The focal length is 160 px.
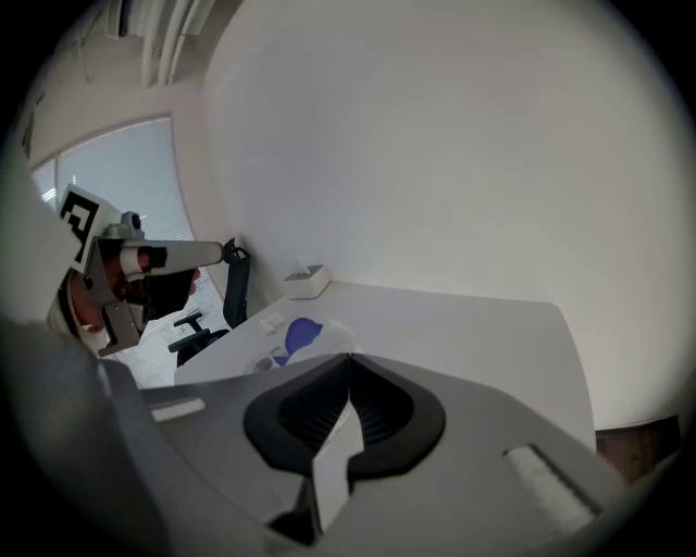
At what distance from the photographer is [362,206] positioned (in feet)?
1.29

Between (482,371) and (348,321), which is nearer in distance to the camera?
(482,371)

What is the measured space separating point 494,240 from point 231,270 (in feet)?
4.42

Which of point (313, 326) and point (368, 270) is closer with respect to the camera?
point (313, 326)

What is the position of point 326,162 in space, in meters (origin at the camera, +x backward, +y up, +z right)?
(-0.388, 0.304, -0.066)

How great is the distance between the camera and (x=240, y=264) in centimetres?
88.6

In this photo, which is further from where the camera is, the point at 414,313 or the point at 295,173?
the point at 295,173

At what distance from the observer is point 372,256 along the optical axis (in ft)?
1.47

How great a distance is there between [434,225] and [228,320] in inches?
47.11

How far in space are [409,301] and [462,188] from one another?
0.27 meters

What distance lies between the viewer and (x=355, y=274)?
52.1 centimetres

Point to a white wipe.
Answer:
(332, 456)

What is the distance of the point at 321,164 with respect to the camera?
0.40 meters

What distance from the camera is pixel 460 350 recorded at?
23.3 centimetres

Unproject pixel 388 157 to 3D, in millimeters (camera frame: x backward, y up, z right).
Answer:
(-300, 251, 80)

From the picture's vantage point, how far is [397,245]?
387mm

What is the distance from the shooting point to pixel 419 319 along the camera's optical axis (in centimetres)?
32.9

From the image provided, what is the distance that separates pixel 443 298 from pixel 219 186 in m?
1.44
